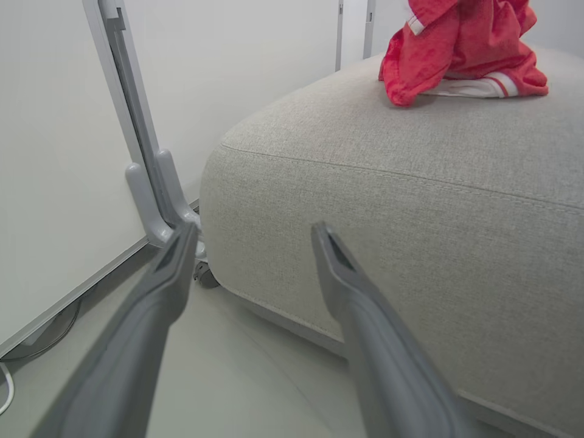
Relative to the camera, the grey seat at pixel 421,201 sits at a depth of 26.2 centimetres.
Relative to the camera, the spot at pixel 81,280 sits at a depth of 51.2 centimetres.
Relative to the camera, the spot at pixel 76,89 sits at a depth of 42.8 centimetres.
Relative to the camera, the spot at pixel 49,351 sits at a depth of 49.0 centimetres.
Relative to the camera, the spot at pixel 341,212 sits at a depth of 29.3 centimetres.
Relative to the camera, the spot at pixel 112,83 sits at a depth of 48.0 centimetres.
The camera sees the spot at pixel 146,208 at a depth of 60.9 centimetres.
Along the camera's viewing axis, the spot at pixel 280,387 is 45.4 centimetres out.
